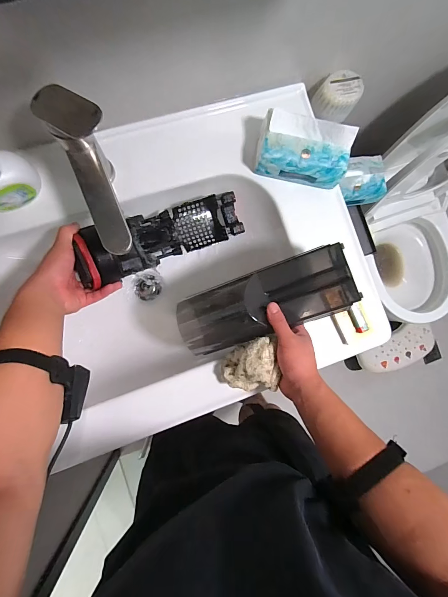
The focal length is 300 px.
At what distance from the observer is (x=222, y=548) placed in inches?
10.00

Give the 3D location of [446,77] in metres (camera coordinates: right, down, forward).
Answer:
(0.504, -0.501, 0.672)

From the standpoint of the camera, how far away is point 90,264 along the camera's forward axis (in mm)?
467

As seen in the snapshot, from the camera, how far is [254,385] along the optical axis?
1.528 feet

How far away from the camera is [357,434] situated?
0.359m

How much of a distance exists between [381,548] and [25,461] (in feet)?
1.184

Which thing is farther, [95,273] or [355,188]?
[355,188]

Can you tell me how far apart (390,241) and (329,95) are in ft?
2.823

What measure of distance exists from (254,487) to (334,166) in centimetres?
48.3

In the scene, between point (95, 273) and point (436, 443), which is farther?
point (436, 443)

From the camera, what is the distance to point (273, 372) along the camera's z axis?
444 mm

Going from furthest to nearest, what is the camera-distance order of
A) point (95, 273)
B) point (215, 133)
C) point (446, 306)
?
point (446, 306) > point (215, 133) > point (95, 273)

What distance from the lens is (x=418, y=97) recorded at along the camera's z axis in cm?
73.2

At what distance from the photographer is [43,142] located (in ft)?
1.558

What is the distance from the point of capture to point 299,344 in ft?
1.399

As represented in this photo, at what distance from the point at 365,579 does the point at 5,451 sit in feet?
1.051

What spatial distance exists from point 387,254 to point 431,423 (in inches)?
36.62

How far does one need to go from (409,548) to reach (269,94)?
67.1 centimetres

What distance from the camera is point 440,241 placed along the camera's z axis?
1140 mm

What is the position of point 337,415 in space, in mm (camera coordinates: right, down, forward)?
(143, 148, 377)

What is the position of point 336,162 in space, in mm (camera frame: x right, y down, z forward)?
(185, -225, 492)

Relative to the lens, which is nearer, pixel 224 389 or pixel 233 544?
pixel 233 544

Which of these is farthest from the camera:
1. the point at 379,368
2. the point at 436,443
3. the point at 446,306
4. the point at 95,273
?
the point at 436,443
